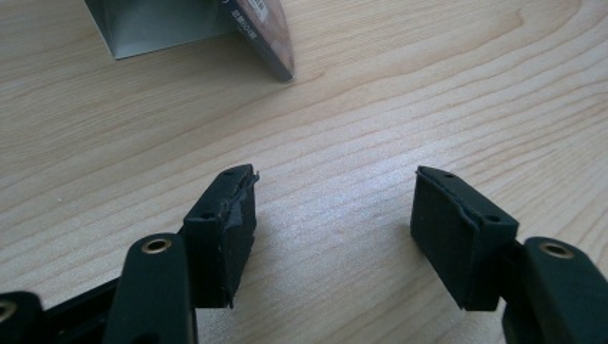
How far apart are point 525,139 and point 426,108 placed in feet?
0.137

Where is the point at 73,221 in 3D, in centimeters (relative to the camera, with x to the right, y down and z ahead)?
(-8.0, 1.7, 10.8)

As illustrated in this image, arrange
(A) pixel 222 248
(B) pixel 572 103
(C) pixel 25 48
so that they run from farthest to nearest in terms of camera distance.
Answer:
(C) pixel 25 48
(B) pixel 572 103
(A) pixel 222 248

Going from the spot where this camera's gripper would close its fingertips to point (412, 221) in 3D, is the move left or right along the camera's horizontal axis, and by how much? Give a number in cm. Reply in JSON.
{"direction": "right", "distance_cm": 2.6}

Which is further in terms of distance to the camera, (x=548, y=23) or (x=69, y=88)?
(x=548, y=23)

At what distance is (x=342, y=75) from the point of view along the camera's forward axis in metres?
0.151

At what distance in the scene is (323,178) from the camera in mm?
118

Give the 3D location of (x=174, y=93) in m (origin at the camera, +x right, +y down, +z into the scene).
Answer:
(-0.060, -0.036, 0.144)

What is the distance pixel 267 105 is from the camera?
0.459ft

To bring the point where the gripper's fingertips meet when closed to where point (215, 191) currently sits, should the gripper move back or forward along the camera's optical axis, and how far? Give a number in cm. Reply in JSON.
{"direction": "back", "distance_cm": 3.5}

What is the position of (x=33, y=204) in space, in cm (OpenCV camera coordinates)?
(-9.7, 1.2, 11.1)

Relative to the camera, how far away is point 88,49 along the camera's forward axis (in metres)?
0.162

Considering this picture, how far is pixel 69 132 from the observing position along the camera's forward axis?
5.12 inches

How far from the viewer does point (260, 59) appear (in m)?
0.158

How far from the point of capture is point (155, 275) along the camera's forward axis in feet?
0.188

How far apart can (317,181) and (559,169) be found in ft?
0.311

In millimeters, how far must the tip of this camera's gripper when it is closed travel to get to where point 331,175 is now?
8

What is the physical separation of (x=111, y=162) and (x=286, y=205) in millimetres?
72

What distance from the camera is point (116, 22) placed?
0.572 feet

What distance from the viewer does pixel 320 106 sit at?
13.9 cm

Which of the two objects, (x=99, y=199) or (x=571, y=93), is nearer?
(x=99, y=199)

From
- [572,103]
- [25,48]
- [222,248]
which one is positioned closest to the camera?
[222,248]

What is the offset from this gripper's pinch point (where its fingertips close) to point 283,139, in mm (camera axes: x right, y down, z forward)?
(-19, -20, 16)

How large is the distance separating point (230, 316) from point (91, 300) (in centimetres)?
4.0

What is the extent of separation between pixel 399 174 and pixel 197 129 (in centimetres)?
8.5

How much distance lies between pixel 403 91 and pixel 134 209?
4.88 inches

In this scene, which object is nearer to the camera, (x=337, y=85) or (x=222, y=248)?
(x=222, y=248)
